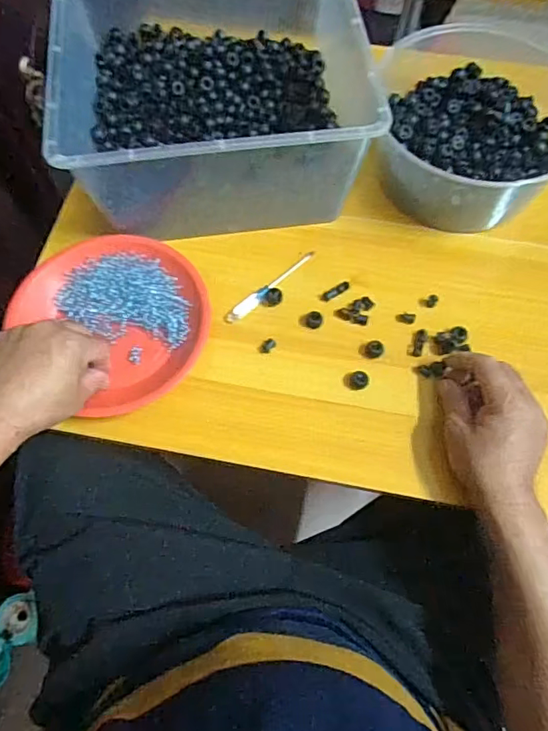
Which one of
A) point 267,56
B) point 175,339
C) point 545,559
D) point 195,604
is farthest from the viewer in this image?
point 267,56

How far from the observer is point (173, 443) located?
49.0 centimetres

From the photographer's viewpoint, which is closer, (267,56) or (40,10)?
(40,10)

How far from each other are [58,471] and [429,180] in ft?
1.544

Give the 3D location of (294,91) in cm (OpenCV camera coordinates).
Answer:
(2.4, -32.2, 60.4)

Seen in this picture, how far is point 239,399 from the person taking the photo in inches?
19.86

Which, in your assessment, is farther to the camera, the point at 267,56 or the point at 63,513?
the point at 267,56

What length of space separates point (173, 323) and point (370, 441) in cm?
22.5

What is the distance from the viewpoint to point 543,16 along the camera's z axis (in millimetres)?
1570

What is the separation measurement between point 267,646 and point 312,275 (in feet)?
1.164

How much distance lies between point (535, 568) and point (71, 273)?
0.502m

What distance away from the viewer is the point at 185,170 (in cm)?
53.9

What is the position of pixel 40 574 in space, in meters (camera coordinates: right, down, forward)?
(-0.218, 0.194, 0.477)

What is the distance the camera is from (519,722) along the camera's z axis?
1.206 ft

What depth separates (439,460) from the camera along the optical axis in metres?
0.461

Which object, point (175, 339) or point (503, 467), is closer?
point (503, 467)

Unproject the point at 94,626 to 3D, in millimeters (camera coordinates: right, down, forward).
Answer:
(-156, 226, 446)

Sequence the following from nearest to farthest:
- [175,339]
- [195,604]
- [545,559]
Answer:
[545,559] < [195,604] < [175,339]

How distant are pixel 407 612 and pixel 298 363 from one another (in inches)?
9.78

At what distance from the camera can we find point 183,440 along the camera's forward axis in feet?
1.612

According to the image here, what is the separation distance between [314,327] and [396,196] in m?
0.193

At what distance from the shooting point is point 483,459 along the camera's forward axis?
42.2 cm

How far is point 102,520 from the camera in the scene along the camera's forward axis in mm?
480
